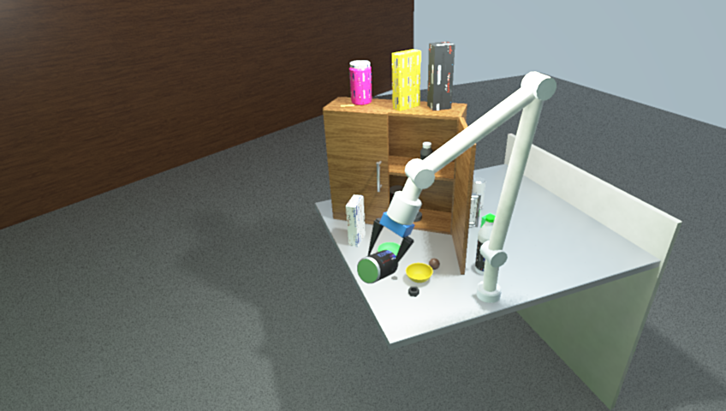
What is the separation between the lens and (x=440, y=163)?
109.6 cm

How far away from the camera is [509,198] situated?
1212 millimetres

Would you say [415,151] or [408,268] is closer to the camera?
[408,268]

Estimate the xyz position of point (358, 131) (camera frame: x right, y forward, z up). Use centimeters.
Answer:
(-1.7, 161.8, 27.4)

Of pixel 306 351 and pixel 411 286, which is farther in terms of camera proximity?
pixel 306 351

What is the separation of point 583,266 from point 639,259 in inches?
8.22

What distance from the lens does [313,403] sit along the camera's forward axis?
6.550ft

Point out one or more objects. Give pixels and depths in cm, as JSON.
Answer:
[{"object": "box", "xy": [406, 80], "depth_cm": 152.7}, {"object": "jar", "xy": [360, 82], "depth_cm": 160.1}, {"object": "can", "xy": [376, 266], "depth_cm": 115.7}]

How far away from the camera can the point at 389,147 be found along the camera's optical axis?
1791 millimetres

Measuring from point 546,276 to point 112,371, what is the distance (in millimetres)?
2108

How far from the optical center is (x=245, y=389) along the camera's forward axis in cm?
208.2

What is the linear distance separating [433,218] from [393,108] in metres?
0.50

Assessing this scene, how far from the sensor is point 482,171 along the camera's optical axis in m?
2.20

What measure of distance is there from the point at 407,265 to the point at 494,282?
325 mm

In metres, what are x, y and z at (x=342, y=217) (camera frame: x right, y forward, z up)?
(-0.088, 1.837, -0.048)

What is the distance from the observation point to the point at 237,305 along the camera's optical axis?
8.518 ft

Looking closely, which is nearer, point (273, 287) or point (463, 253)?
point (463, 253)

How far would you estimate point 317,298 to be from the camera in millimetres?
2617
